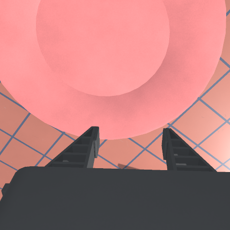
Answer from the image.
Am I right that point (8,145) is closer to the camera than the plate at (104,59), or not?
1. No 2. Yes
1
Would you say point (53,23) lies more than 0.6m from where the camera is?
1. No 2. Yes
1
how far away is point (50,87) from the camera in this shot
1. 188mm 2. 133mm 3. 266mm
3
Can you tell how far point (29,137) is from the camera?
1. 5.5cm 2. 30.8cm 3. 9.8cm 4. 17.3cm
2
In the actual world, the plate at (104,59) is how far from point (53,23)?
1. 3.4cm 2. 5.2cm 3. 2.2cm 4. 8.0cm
2
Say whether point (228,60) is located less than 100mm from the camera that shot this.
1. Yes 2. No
2
